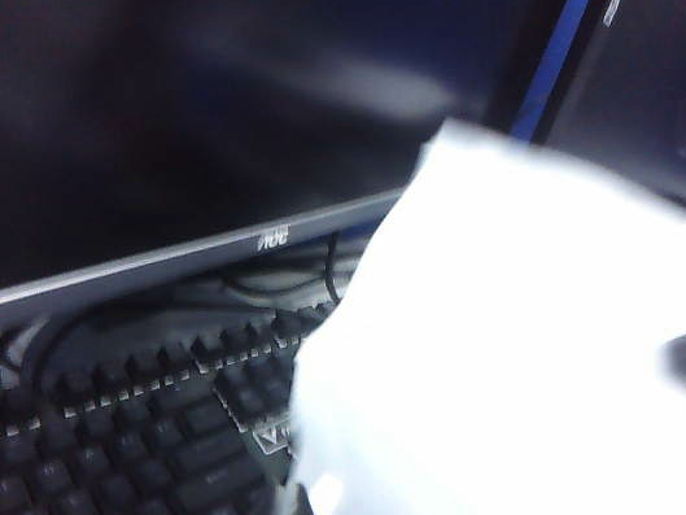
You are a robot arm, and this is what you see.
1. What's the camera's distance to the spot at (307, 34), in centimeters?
28
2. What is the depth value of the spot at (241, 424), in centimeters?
34
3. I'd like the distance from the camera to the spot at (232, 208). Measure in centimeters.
30
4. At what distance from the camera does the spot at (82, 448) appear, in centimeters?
30
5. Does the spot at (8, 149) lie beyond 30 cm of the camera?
No.
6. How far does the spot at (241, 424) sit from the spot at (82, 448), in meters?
0.08
